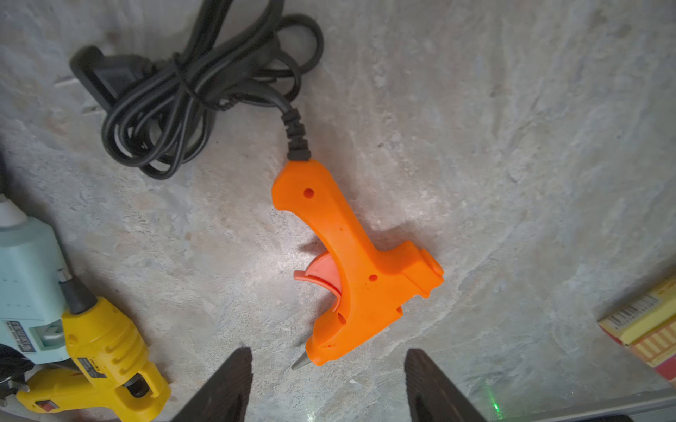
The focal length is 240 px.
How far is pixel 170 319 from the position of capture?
17.8cm

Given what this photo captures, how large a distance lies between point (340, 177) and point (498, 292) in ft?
0.439

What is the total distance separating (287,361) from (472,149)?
0.194 meters

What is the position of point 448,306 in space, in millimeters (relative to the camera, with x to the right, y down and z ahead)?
(86, 55, 169)

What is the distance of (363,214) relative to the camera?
14.0 centimetres

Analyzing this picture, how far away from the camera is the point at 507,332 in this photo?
0.179 m

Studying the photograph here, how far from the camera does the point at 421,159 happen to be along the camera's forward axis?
126 mm

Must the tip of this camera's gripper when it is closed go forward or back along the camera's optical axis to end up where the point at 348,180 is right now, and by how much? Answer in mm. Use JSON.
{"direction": "forward", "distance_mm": 36}

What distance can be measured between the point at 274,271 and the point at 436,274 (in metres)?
0.100

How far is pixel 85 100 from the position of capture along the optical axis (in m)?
0.115

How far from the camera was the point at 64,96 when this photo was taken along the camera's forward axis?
0.114 meters

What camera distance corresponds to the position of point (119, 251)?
153 millimetres

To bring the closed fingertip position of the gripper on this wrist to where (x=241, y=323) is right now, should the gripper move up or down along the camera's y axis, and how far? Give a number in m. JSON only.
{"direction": "down", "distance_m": 0.019}

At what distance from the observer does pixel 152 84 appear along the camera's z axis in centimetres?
9.4

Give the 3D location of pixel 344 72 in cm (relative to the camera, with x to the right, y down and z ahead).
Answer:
(0.8, -6.5, 10.9)

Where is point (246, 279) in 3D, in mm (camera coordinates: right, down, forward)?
(-55, 35, 161)

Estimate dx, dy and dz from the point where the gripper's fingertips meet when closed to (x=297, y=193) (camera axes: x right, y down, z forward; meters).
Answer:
(-0.014, -0.063, 0.012)

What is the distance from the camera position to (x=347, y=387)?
0.211 m

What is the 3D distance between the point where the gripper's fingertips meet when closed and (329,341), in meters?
0.061

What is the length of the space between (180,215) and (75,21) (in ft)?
0.290

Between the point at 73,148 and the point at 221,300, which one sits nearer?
the point at 73,148

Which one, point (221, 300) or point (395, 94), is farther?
point (221, 300)

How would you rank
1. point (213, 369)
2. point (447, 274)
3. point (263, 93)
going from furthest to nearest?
1. point (213, 369)
2. point (447, 274)
3. point (263, 93)

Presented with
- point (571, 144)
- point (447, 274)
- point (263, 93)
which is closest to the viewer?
point (263, 93)

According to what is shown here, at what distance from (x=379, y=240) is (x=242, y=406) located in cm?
10.2

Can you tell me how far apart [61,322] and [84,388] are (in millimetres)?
64

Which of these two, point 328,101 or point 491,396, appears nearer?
point 328,101
